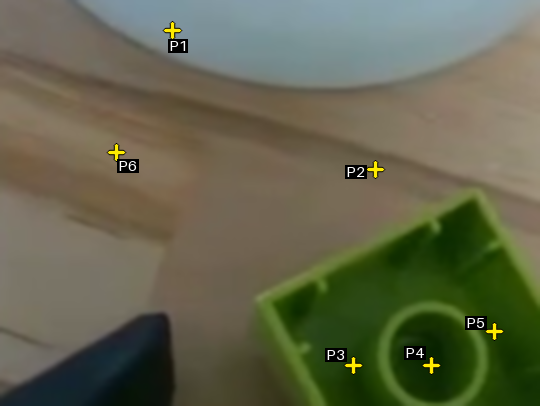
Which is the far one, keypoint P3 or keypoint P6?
Keypoint P6 is further.
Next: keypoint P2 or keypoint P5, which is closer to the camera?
Keypoint P5 is nearer.
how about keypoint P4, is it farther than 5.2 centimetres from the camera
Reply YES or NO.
YES.
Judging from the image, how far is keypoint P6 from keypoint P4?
My estimate is 5.6 centimetres.
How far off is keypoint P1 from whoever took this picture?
I'd say 11.6 centimetres.
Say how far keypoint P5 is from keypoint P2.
Looks like 3.3 centimetres.
